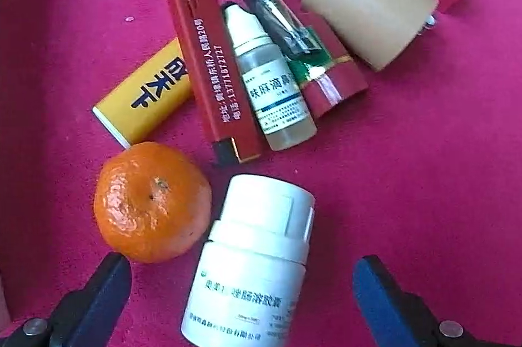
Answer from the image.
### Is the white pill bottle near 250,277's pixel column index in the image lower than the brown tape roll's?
yes

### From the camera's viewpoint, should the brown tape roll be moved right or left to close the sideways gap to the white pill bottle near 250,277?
left

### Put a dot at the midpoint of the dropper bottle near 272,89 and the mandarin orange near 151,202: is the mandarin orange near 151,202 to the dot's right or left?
left

